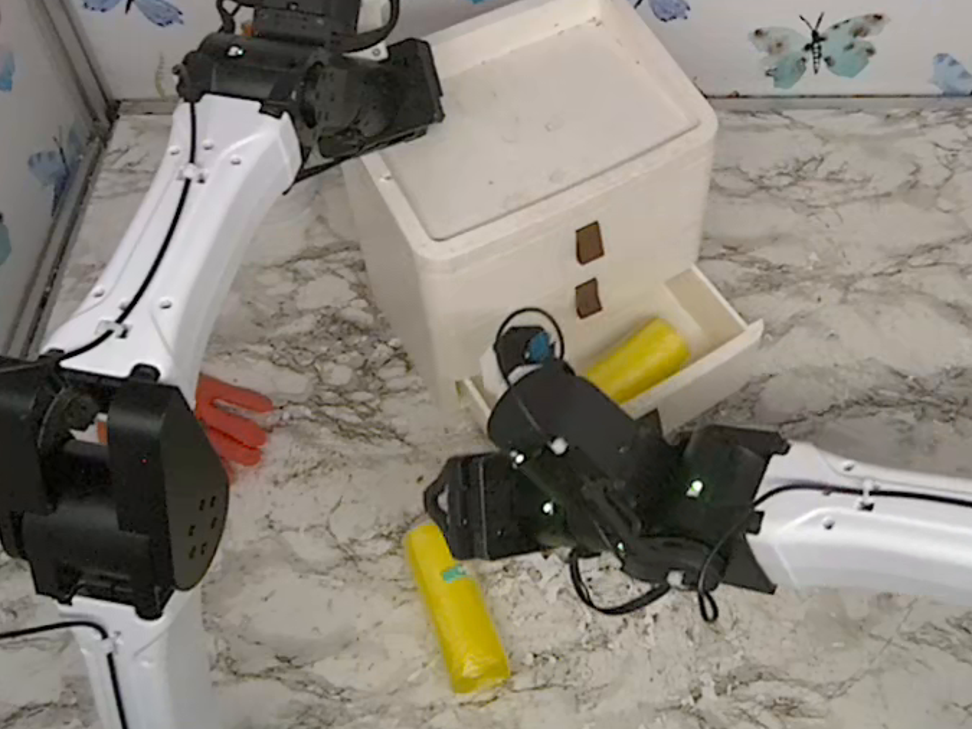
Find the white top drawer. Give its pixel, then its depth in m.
(586, 236), 0.855 m
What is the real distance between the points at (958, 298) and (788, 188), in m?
0.206
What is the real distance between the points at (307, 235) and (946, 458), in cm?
65.5
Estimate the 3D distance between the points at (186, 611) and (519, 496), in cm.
21.7
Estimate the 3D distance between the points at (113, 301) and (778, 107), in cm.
88.6
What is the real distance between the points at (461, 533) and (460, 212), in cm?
23.8
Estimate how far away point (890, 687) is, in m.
0.837
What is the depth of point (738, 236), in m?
1.118
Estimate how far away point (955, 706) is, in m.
0.828
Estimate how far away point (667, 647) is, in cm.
85.9
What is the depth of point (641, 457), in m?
0.616
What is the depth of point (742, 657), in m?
0.853
